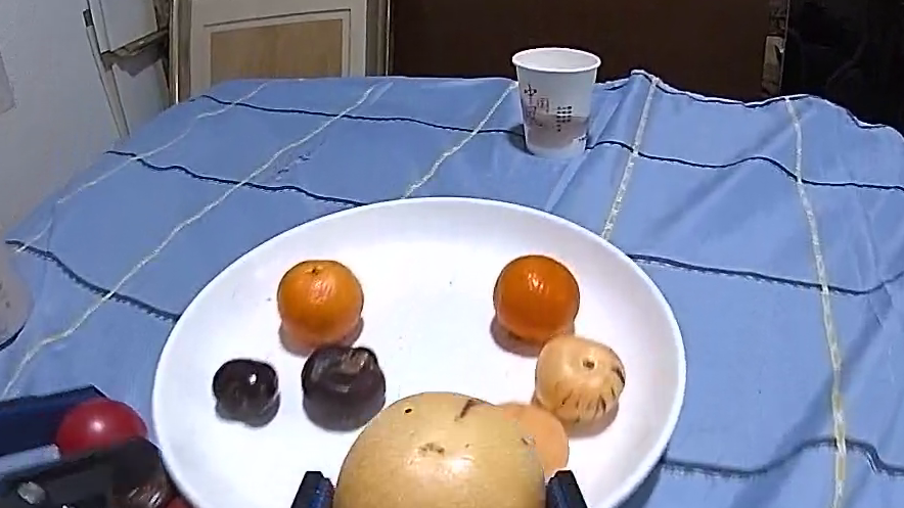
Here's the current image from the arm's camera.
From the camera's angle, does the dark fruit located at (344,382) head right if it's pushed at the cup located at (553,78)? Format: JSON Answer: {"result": "yes"}
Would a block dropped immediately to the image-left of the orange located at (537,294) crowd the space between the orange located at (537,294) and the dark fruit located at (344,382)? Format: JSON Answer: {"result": "yes"}
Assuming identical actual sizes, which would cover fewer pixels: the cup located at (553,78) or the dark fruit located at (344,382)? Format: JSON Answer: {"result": "the cup"}
